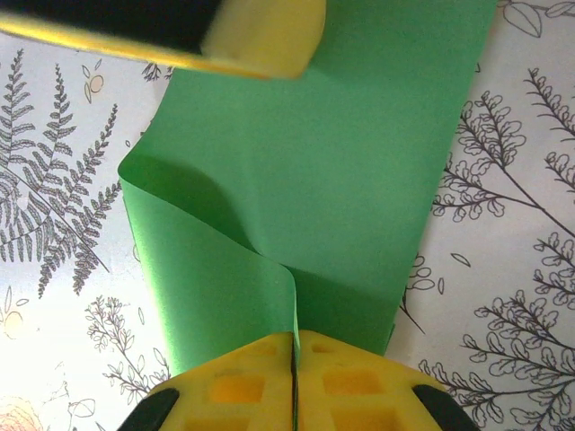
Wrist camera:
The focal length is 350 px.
**Question:** Less than 20 cm from the camera: is that where the point at (92,233) is?
**Answer:** yes

**Question:** I want the one farther from the camera, the point at (471,306) or the point at (111,137).
**Answer:** The point at (111,137), by depth.

**Question:** Report the depth value at the sheet at (333,162). Report lengths in centimetres.
**Answer:** About 9.6 cm from the camera.

**Question:** Where along the depth axis is the point at (131,315), counting from the camera in centimetres?
**Answer:** I'd say 11.7 cm.

**Question:** How far is the point at (430,30) from where the picture was taken in centimetres?
**Answer:** Estimated at 9.2 cm.

